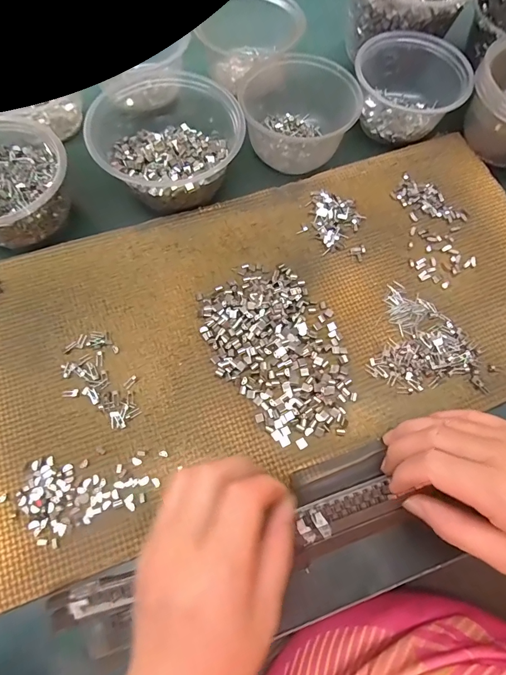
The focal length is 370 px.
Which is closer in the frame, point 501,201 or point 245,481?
point 245,481

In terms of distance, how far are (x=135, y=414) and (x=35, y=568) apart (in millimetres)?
114

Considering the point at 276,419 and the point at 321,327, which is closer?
the point at 276,419

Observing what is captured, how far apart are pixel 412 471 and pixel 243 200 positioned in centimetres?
27.8

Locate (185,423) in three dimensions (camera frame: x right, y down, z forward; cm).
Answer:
(-5.1, 6.6, 28.3)

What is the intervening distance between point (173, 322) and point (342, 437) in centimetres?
16.5

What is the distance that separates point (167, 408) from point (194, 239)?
15.9 centimetres

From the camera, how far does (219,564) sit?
0.570 feet

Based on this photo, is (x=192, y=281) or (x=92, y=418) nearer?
(x=92, y=418)

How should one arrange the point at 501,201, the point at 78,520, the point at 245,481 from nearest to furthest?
the point at 245,481 → the point at 78,520 → the point at 501,201

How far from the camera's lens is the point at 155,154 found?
0.350 meters

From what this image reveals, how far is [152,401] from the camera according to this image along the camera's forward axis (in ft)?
0.948

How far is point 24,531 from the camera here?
0.823 ft

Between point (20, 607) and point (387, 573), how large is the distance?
244 millimetres

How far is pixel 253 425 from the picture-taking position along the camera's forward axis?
0.930ft

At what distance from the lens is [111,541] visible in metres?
0.250

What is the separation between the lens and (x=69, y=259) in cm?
33.3

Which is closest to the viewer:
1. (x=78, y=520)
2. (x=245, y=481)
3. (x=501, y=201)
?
(x=245, y=481)

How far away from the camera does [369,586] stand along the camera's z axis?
0.835 feet

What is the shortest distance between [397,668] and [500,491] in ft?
0.562

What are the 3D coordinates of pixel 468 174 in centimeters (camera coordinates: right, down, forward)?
(22.3, -16.8, 38.4)

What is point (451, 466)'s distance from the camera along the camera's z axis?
21.2 centimetres

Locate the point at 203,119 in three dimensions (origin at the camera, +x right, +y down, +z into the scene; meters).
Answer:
(-0.052, -0.226, 0.385)
